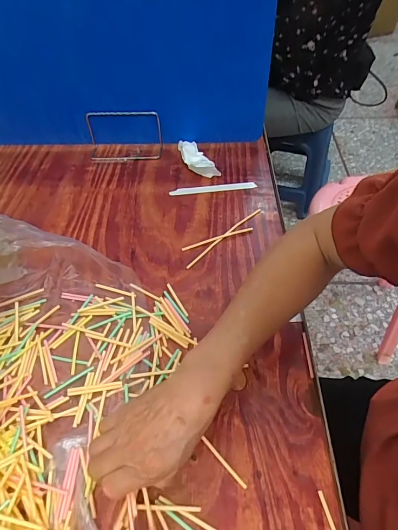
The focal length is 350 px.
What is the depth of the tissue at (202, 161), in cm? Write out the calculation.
Opposite edges: (179, 141), (212, 177)
Real span ≈ 9.9 cm
Apparent span = √((212 − 179)² + (177 − 141)²) = 49 px
Distance = focal length × real span ÷ apparent span = 350 × 9.9 ÷ 49 = 70.7 cm
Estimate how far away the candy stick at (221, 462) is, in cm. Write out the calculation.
Opposite edges: (202, 437), (246, 489)
Real span ≈ 7.1 cm
Apparent span = √((246 − 202)² + (489 − 437)²) = 68 px
Distance = focal length × real span ÷ apparent span = 350 × 7.1 ÷ 68 = 36.5 cm
